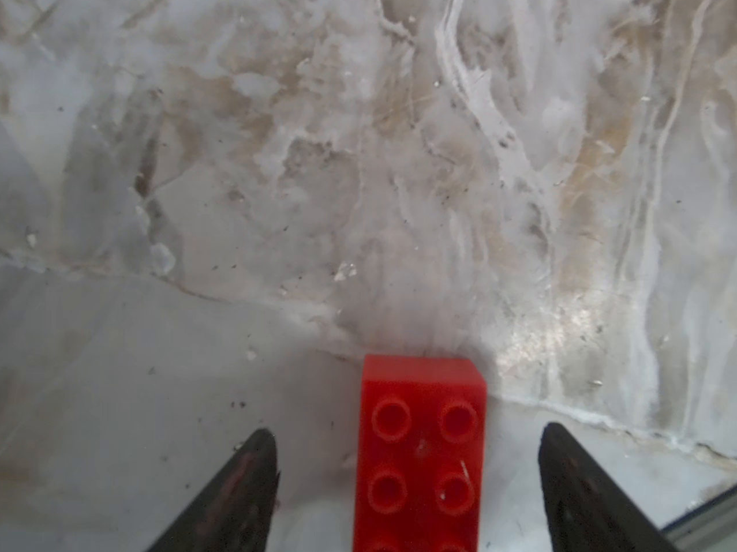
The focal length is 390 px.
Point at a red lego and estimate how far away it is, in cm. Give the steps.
Position in the image: (423, 397)
Opposite edges: (358, 456), (482, 462)
Size in the image = sqrt((482 - 358)**2 + (462 - 456)**2) = 124 px
Actual size ~ 3.1 cm
Depth = focal length * actual size / size in the image = 390 * 3.1 / 124 = 9.8 cm
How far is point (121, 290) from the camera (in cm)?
10.9
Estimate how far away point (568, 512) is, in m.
0.078
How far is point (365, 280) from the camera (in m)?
0.114
